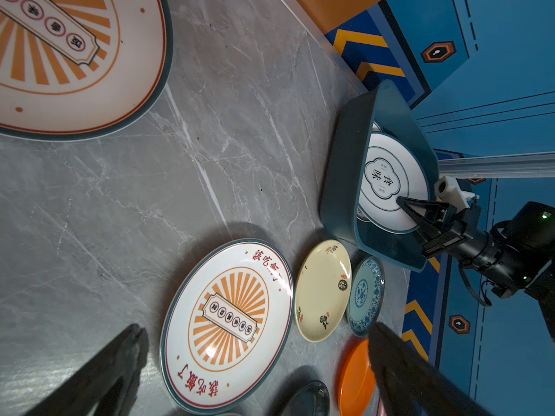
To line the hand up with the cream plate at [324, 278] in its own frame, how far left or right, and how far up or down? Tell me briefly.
Move 12 centimeters to the right and 20 centimeters down.
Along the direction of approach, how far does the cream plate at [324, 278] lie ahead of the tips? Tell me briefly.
24 centimeters along the approach axis.
